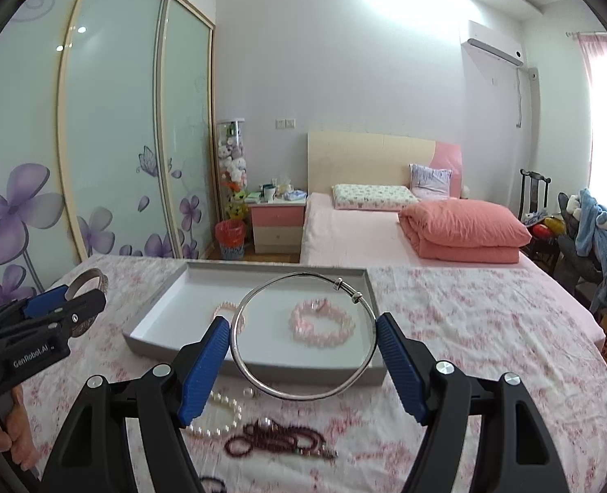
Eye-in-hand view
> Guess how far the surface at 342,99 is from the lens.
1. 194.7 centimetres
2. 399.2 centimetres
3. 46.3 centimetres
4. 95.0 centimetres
1. 194.7 centimetres
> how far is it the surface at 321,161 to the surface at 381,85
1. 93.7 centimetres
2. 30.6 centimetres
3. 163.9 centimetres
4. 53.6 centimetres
1. 93.7 centimetres
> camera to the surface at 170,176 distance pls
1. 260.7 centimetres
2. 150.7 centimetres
2. 150.7 centimetres
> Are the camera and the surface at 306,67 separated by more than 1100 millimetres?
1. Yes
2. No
1. Yes
